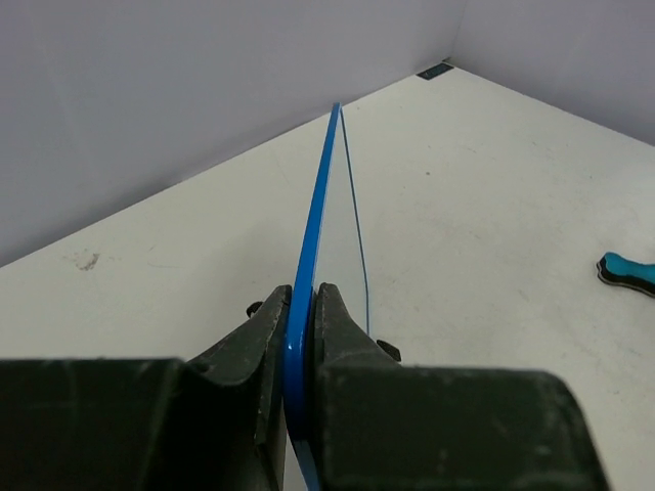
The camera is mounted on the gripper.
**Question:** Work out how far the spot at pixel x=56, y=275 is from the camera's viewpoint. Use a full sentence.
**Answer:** The spot at pixel x=56, y=275 has a depth from the camera of 43.4 cm.

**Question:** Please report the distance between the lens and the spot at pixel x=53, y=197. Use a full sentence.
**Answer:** In camera coordinates, the spot at pixel x=53, y=197 has a depth of 44.6 cm.

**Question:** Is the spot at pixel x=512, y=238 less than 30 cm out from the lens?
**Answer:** no

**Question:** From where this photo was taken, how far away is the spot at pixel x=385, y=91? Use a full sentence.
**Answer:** The spot at pixel x=385, y=91 has a depth from the camera of 78.2 cm.

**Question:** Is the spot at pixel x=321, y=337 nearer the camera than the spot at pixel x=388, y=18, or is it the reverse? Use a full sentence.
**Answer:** Between the spot at pixel x=388, y=18 and the spot at pixel x=321, y=337, the nearer to the camera turns out to be the spot at pixel x=321, y=337.

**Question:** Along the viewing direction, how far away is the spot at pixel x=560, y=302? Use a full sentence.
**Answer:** In this image, the depth of the spot at pixel x=560, y=302 is roughly 45.6 cm.

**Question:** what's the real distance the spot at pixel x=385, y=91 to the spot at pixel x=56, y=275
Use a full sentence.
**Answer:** The segment joining the spot at pixel x=385, y=91 and the spot at pixel x=56, y=275 has a length of 63.8 cm.

